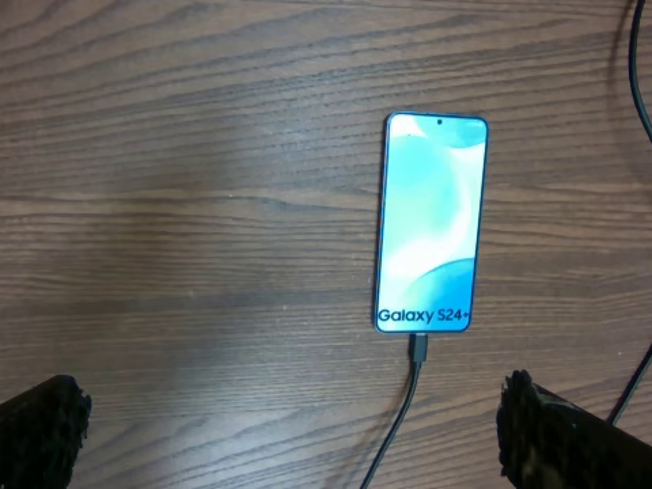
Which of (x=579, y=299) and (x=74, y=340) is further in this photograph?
(x=579, y=299)

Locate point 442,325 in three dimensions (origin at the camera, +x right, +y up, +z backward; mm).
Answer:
(86, -60, -334)

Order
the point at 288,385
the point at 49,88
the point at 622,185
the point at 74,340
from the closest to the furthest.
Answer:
the point at 49,88, the point at 74,340, the point at 288,385, the point at 622,185

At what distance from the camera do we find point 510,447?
9.8cm

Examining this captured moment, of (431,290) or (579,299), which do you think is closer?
(431,290)

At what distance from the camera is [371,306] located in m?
0.33

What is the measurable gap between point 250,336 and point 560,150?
0.27 metres

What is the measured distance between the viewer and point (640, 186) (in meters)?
0.36

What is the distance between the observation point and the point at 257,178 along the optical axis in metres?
0.30

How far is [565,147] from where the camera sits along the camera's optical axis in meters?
0.34

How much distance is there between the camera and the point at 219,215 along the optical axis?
29.7cm

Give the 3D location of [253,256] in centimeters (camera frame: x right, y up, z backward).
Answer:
(-5.1, -0.8, -30.6)

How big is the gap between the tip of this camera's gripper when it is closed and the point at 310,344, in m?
0.23

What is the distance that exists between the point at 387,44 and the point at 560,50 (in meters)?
0.13

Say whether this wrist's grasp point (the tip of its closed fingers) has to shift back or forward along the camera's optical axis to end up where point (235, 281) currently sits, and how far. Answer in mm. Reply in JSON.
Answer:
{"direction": "forward", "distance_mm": 211}

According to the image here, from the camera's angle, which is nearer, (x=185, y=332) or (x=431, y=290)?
(x=185, y=332)

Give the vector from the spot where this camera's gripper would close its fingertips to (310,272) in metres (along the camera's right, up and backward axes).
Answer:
(-0.005, 0.014, -0.221)

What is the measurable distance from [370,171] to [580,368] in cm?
24.6

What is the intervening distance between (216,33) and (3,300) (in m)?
0.22

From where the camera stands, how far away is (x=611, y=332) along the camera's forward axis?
37.8 centimetres

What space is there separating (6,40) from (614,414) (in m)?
0.53

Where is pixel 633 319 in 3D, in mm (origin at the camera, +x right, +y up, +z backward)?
(256, -63, -381)

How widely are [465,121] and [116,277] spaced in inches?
10.36

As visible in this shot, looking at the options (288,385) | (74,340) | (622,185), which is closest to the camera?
(74,340)

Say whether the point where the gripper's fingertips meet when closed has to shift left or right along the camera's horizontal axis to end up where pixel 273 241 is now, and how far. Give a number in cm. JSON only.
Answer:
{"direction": "left", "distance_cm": 3.0}

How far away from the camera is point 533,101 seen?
13.13 inches

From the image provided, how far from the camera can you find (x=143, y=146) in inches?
11.02
